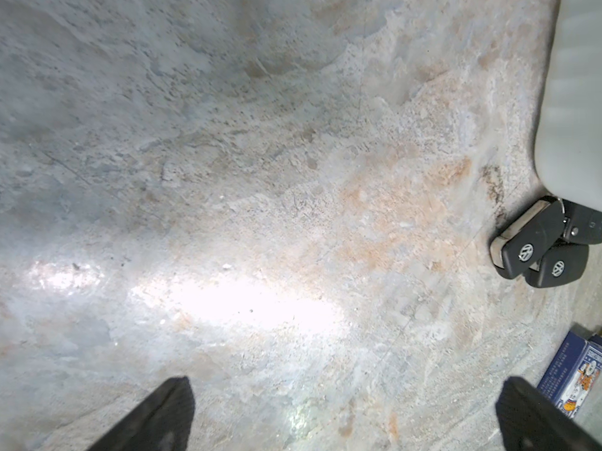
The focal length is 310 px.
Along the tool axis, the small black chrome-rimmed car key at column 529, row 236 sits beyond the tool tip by 12.5 cm.
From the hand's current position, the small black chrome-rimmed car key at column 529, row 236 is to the right.
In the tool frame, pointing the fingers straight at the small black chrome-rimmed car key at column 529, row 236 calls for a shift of 13.0 cm right and 2.4 cm down.
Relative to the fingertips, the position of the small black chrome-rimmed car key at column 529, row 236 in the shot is higher.
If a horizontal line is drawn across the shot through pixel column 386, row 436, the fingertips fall above it.
